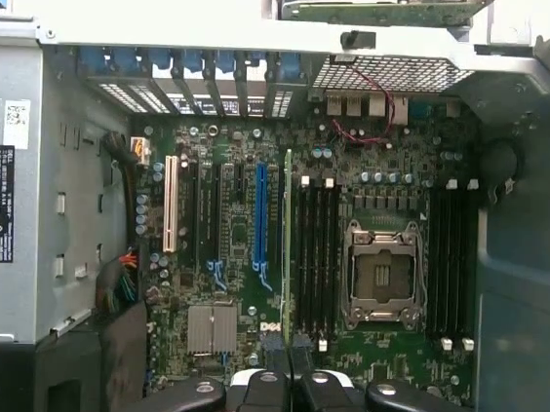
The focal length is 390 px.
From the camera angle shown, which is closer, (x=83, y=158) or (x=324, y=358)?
(x=83, y=158)

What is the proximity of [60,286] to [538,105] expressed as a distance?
335 millimetres

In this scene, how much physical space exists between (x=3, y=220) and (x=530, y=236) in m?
0.364

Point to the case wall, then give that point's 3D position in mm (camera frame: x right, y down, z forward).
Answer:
[530,298], at (198, 72, 299)

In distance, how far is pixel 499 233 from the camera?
341mm

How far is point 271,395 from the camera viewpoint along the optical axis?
0.293 feet

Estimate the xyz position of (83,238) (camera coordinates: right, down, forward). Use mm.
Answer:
(-134, 22, 264)

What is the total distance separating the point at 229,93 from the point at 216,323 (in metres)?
0.202

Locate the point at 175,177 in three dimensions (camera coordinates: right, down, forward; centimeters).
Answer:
(-8.9, -2.5, 34.2)

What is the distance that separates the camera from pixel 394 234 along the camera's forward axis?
360 mm

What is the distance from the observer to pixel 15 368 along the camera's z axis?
20.3 centimetres

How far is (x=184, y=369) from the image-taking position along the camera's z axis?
354 millimetres

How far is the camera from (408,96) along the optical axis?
1.099 ft

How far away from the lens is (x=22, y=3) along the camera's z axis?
14.24 inches

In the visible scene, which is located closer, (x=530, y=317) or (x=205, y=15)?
(x=530, y=317)

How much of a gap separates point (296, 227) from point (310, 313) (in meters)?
0.080

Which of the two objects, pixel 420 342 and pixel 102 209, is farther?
pixel 420 342

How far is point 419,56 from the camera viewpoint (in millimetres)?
213
